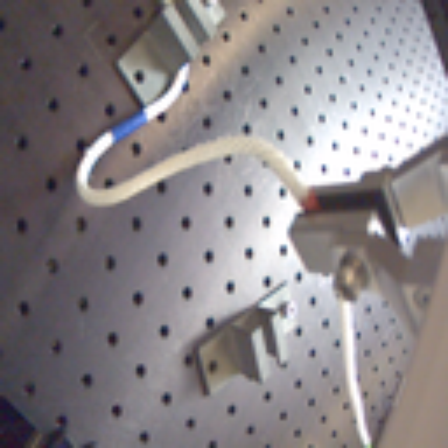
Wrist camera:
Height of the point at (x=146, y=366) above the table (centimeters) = 0.0
